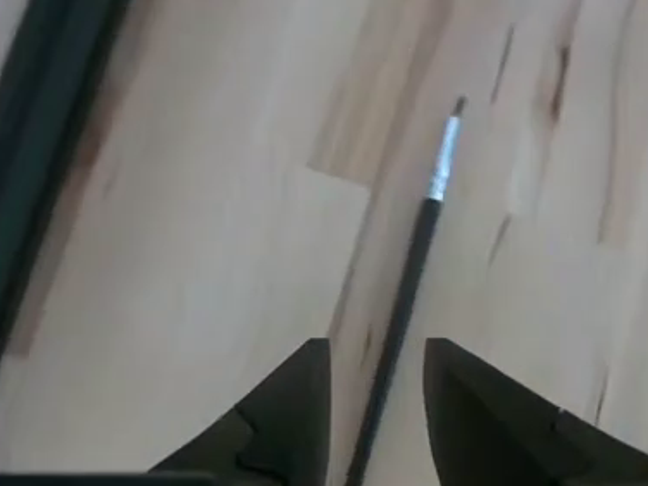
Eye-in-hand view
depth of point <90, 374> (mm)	170
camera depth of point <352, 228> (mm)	181
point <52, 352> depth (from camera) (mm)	171
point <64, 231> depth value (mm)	175
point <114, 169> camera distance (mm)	179
